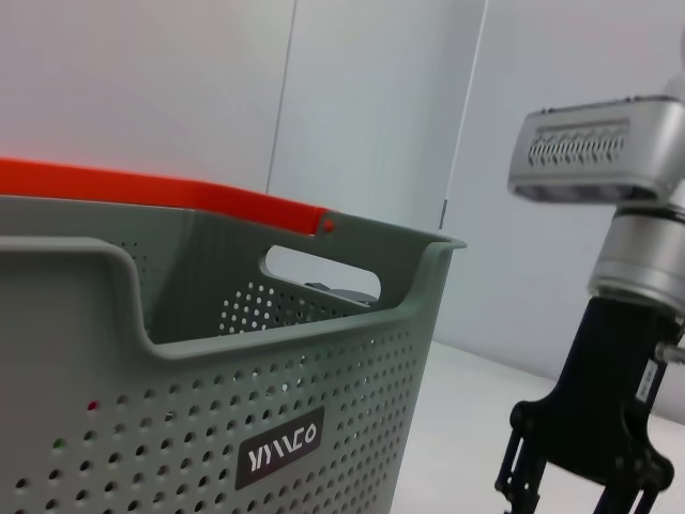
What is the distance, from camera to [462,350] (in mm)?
943

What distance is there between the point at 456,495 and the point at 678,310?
275mm

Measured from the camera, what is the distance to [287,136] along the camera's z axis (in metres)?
0.631

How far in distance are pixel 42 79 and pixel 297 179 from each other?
277 mm

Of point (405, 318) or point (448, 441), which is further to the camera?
point (448, 441)

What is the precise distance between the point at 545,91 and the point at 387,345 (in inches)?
24.83

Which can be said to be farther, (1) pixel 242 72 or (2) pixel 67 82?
(1) pixel 242 72

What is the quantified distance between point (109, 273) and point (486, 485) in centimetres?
42.2

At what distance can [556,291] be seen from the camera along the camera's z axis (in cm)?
87.6

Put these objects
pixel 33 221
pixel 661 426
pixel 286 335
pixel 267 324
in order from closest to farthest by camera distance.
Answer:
pixel 286 335
pixel 33 221
pixel 267 324
pixel 661 426

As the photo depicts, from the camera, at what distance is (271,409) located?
0.903 feet

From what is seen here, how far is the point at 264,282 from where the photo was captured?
1.719 feet

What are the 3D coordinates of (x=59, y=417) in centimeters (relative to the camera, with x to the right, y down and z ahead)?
(-8.3, 4.7, 19.7)

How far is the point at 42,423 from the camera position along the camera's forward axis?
0.193 meters

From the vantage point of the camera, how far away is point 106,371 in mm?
204

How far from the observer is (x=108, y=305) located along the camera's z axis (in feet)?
0.646

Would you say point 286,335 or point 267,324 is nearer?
point 286,335

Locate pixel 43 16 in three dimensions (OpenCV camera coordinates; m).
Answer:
(-0.186, -0.157, 0.420)

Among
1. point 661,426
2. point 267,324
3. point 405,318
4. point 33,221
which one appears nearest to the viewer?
point 405,318

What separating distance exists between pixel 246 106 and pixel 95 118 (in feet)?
0.488

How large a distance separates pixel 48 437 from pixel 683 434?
742 millimetres

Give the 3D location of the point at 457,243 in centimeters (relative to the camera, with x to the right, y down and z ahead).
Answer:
(7.5, -1.1, 40.2)

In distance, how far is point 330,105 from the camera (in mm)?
671
